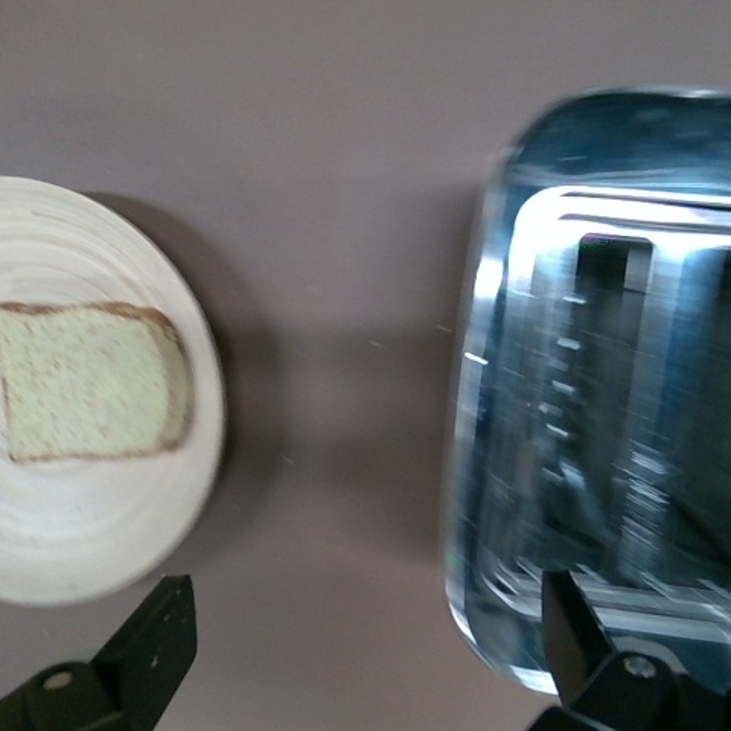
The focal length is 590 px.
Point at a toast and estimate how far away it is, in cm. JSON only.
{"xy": [90, 379], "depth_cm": 40.8}
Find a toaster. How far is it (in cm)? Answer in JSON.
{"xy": [678, 379], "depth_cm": 23.0}
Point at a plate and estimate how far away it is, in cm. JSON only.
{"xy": [52, 533], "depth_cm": 44.2}
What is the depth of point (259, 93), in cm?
40.3
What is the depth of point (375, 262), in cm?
41.0
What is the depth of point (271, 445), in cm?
43.8
